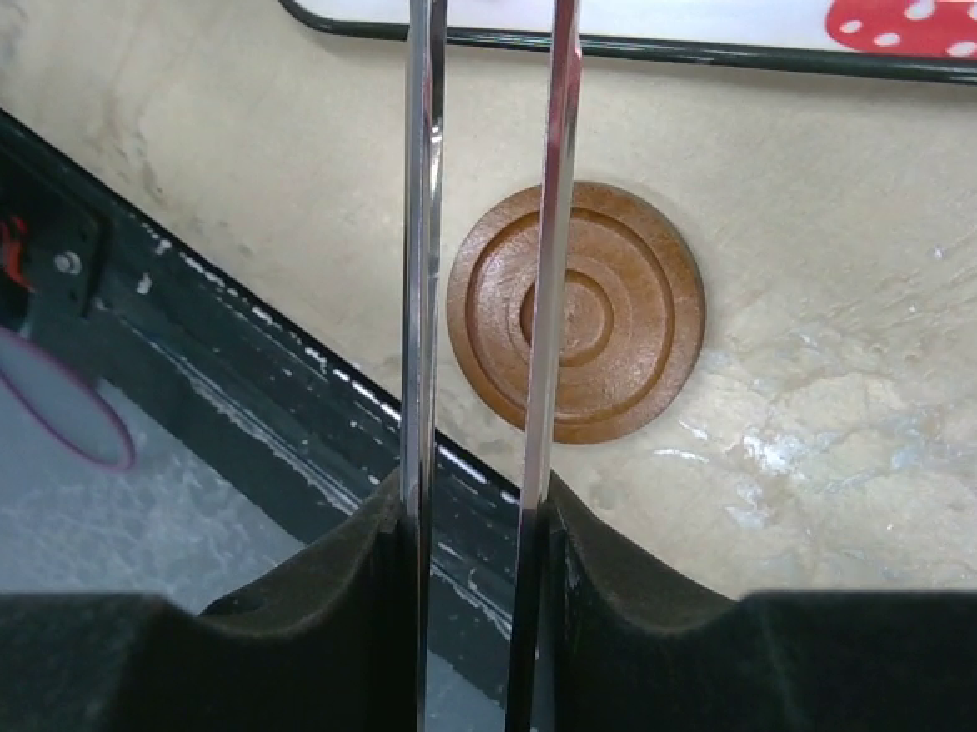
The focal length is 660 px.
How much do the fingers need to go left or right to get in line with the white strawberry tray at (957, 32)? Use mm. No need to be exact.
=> Right: 145 millimeters
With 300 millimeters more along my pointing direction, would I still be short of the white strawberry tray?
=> No
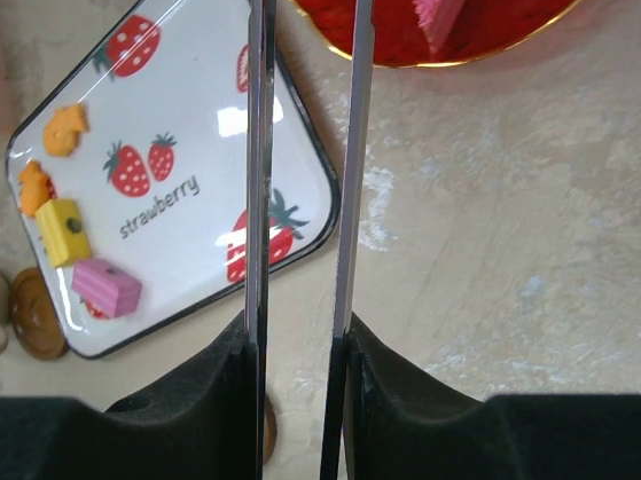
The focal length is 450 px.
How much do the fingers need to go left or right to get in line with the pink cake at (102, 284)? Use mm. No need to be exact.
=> Left: 186 millimeters
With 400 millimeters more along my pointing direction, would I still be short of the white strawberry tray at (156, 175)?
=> No
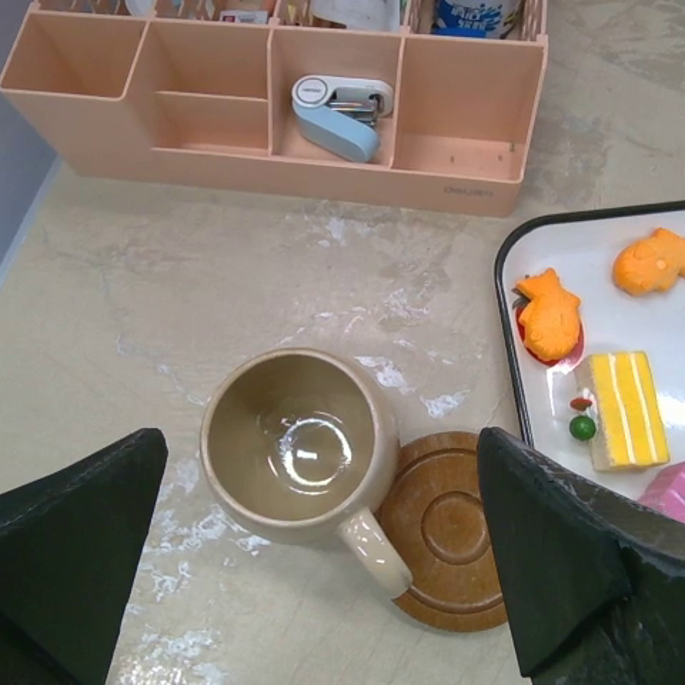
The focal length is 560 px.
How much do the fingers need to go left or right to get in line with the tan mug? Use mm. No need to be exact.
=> Left: 21 millimeters
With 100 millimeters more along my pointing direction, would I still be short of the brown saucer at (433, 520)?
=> No
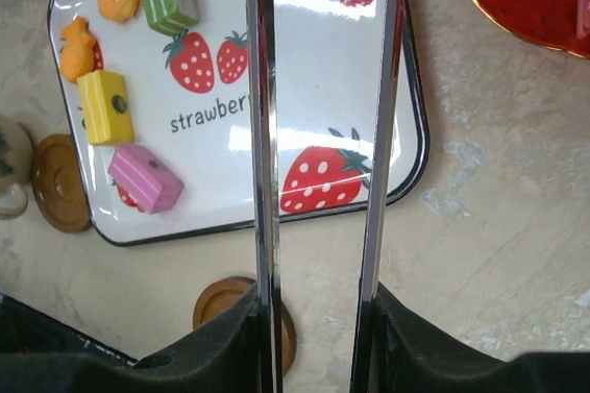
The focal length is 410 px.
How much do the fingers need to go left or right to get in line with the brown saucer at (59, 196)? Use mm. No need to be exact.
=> Left: 295 millimeters
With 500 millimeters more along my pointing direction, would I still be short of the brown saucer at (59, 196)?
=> No
